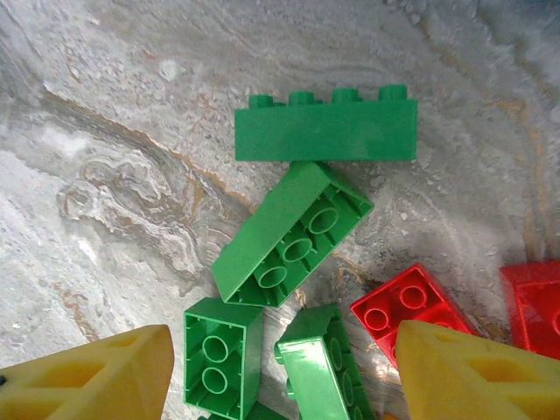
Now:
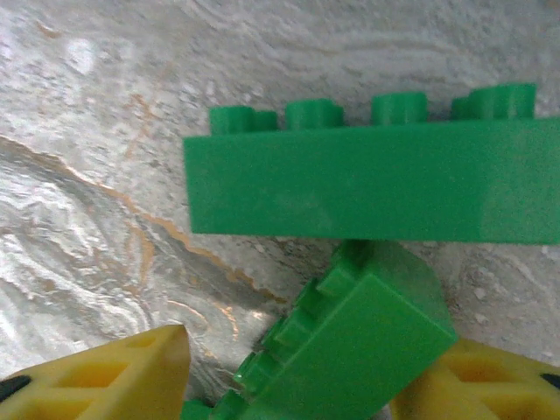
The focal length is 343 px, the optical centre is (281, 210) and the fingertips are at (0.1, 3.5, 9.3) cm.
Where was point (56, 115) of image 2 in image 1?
[147, 105]
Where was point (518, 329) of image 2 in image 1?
[426, 239]
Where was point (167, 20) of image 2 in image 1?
[224, 50]
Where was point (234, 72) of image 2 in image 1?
[262, 81]
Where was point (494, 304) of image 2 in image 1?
[412, 223]
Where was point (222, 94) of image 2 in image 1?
[254, 94]
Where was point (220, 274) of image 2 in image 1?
[246, 209]
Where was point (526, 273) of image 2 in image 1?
[429, 203]
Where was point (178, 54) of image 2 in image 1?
[229, 70]
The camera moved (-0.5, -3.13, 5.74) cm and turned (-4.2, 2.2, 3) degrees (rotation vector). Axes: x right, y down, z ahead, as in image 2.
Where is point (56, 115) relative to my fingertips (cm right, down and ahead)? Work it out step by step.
In image 1: (147, 105)
Lens distortion: small
With the camera's turn undone = (147, 105) rotated by (4.2, -2.2, -3) degrees = (122, 83)
Parallax in x = 122 - 56 = 66 px
Pixels from centre = 122 - 281 = -159 px
Depth = (focal length · move right - pixels from centre · move ahead) / parallax = (343 · (-0.5) - (-159) · 5.74) / 66 = (-171.5 - (-912.66)) / 66 = 741.16 / 66 = 11.2 cm
Right of the camera = (x - centre x) · depth / focal length = (56 - 281) · 11.2 / 343 = -7.3 cm
Down from the camera = (y - centre y) · depth / focal length = (115 - 210) · 11.2 / 343 = -3.1 cm
Offset = (right, down, depth) - fingertips = (-7.3, -3.1, 11.2) - (0.1, 3.5, 9.3) = (-7.4, -6.6, 1.9) cm
Is that point where the fingertips would close? no
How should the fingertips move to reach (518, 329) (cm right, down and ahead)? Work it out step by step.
In image 1: (426, 239)
Lens distortion: small
With the camera's turn undone = (426, 239) rotated by (4.2, -2.2, -3) degrees = (411, 206)
Parallax in y = 206 - 329 = -123 px
Pixels from centre = 206 - 210 = -4 px
Depth = (focal length · move down - pixels from centre · move ahead) / parallax = (343 · (-3.13) - (-4) · 5.74) / (-123) = (-1073.59 - (-22.96)) / (-123) = -1050.63 / (-123) = 8.5 cm
Right of the camera = (x - centre x) · depth / focal length = (518 - 281) · 8.5 / 343 = 5.9 cm
Down from the camera = (y - centre y) · depth / focal length = (329 - 210) · 8.5 / 343 = 2.9 cm
Offset = (right, down, depth) - fingertips = (5.9, 2.9, 8.5) - (0.1, 3.5, 9.3) = (5.8, -0.6, -0.8) cm
Is that point where the fingertips would close? no
